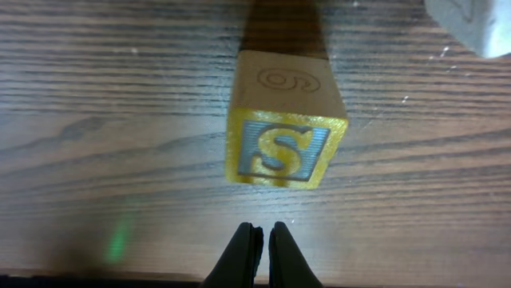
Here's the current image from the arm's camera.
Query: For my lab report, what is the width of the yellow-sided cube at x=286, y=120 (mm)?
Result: 30
